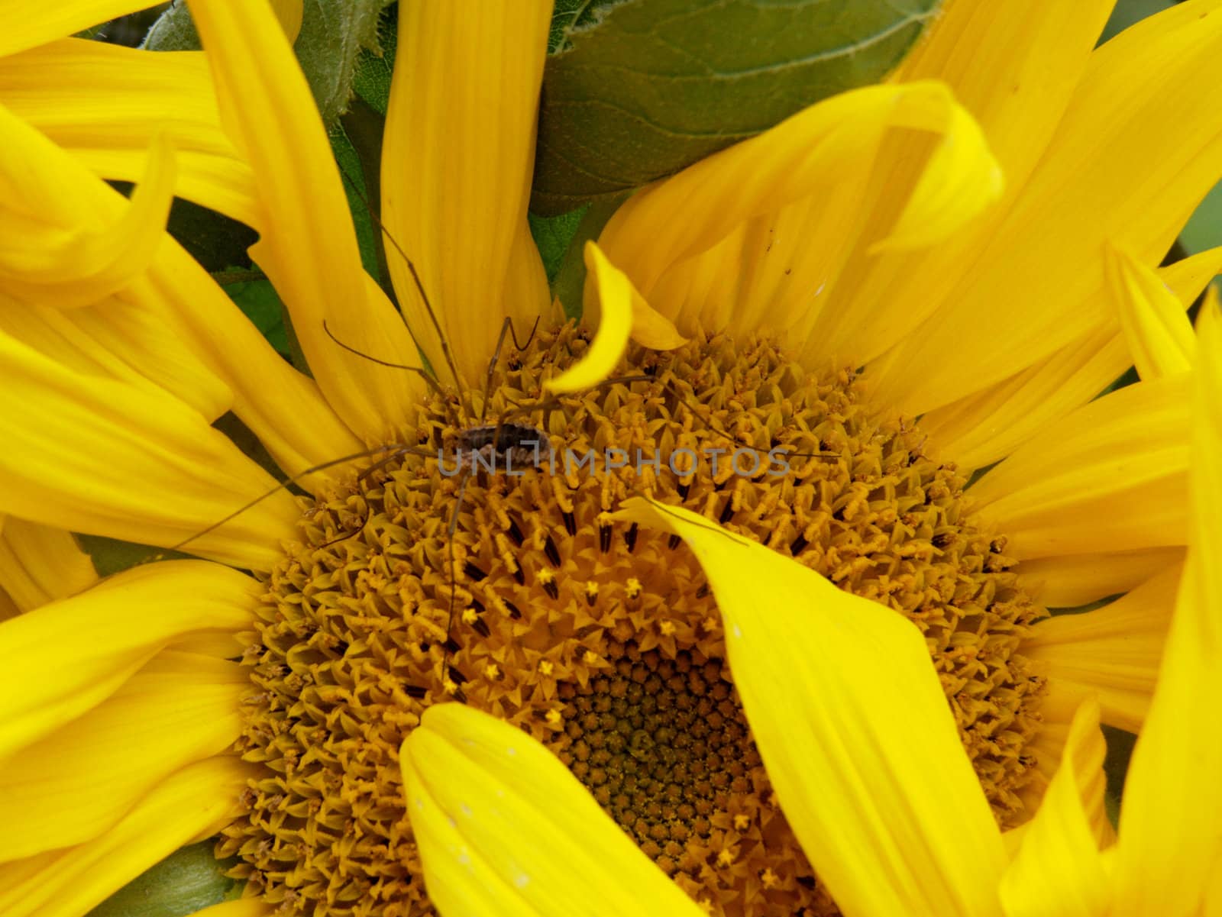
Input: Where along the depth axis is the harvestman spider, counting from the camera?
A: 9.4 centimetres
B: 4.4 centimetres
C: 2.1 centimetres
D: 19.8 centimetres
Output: D
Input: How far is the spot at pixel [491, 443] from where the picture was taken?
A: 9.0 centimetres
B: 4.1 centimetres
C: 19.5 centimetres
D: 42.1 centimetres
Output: C
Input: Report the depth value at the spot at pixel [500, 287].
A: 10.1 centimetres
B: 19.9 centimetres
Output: B
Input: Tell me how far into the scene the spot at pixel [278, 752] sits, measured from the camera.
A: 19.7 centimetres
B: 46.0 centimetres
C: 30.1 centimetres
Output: A
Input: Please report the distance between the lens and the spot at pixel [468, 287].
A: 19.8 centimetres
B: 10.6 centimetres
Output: A
